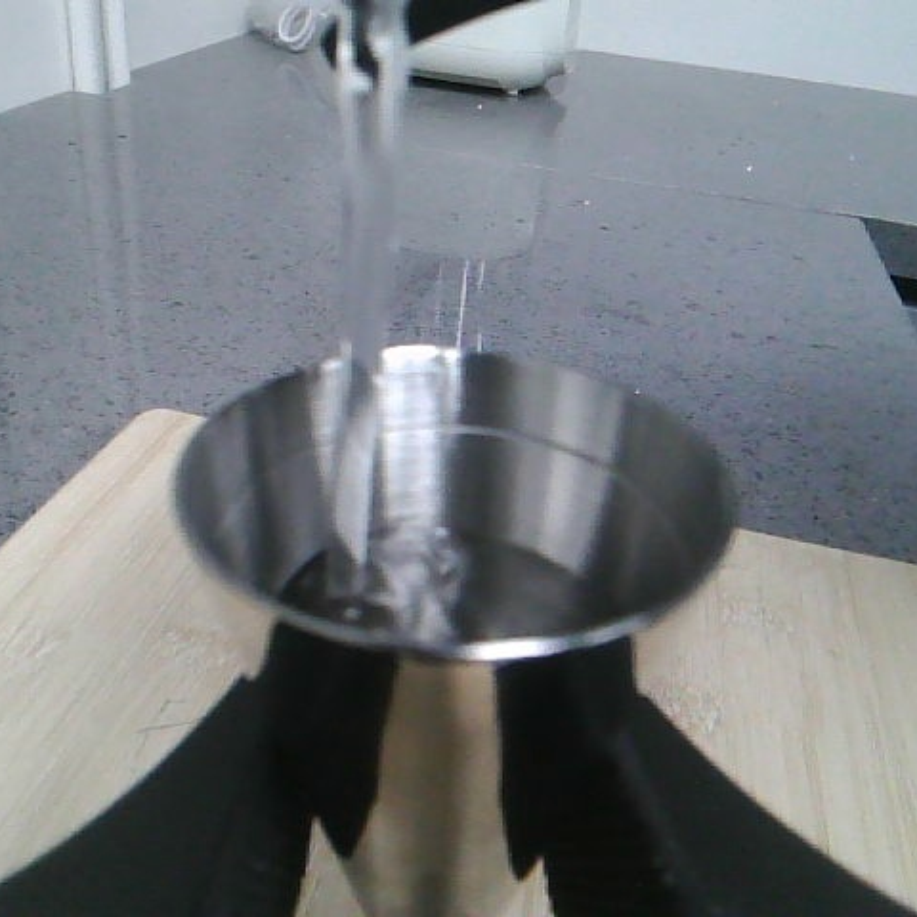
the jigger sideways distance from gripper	right 16 mm
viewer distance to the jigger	102 mm
